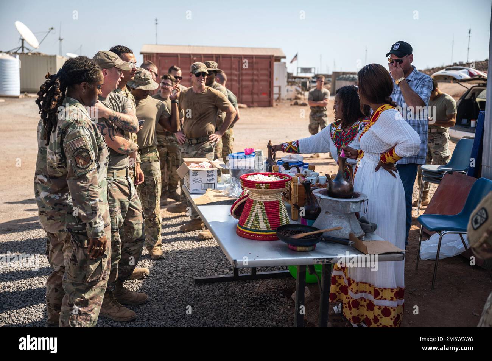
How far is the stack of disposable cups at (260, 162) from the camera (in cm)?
385.0
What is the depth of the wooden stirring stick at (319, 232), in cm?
234.2
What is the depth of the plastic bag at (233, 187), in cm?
368.4
